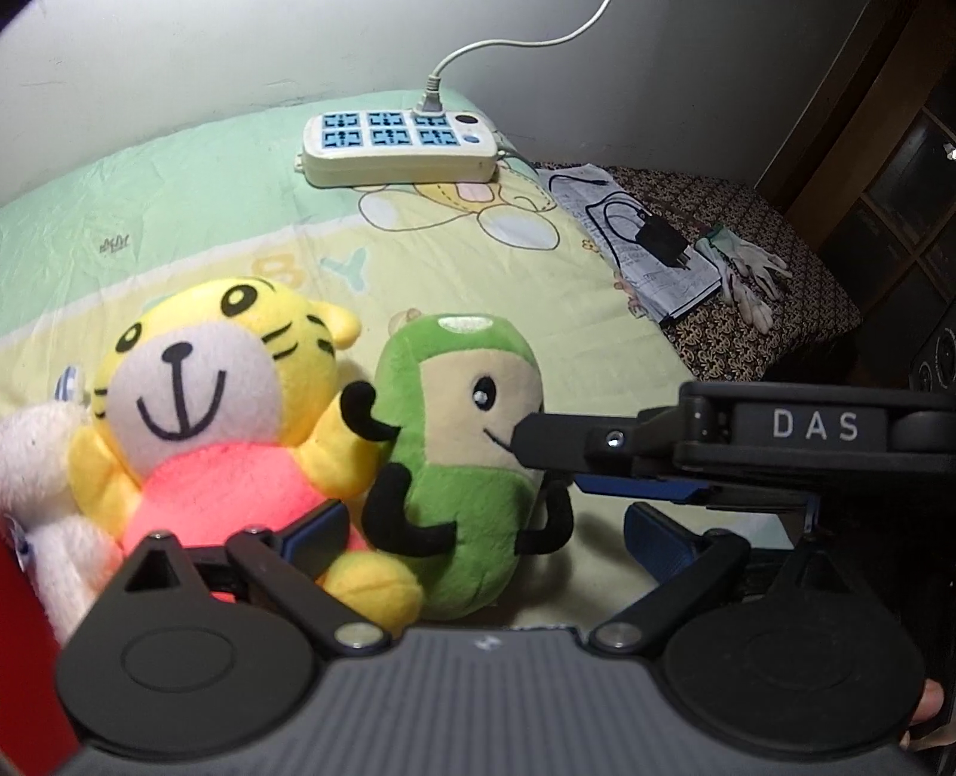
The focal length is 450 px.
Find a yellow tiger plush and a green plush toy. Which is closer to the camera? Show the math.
Yellow tiger plush: pixel (224, 424), depth ≈ 13.1 cm
Green plush toy: pixel (449, 505), depth ≈ 15.2 cm
Comparison: 13.1 < 15.2
Closer: yellow tiger plush
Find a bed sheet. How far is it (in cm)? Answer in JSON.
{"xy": [177, 211], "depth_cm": 27.3}
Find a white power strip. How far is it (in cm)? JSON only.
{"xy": [346, 147], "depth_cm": 30.1}
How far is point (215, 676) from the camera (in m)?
0.043
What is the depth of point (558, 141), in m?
0.632
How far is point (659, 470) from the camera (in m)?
0.116
